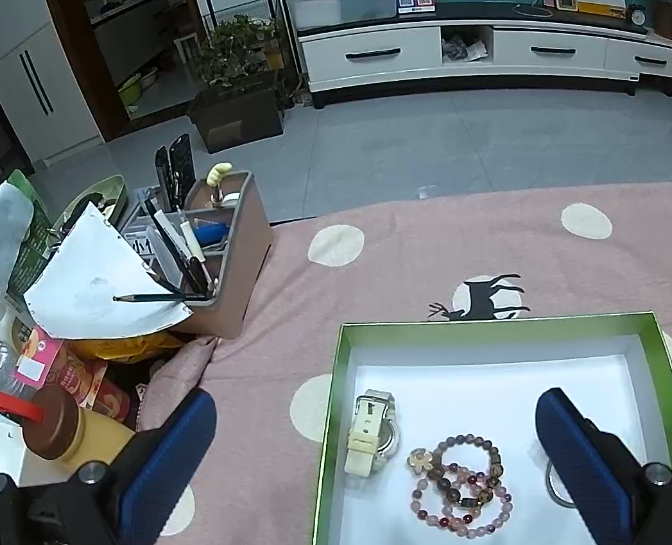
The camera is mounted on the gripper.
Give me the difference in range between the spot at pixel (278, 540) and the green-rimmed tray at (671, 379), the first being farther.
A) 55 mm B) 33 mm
A)
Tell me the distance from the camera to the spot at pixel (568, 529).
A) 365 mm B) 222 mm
B)
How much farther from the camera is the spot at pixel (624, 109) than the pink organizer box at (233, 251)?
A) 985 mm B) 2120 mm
A)
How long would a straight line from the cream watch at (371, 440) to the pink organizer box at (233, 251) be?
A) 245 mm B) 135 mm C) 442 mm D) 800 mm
A)
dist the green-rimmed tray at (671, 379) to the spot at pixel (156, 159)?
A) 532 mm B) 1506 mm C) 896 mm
A)
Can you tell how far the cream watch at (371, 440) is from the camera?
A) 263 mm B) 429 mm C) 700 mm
A)
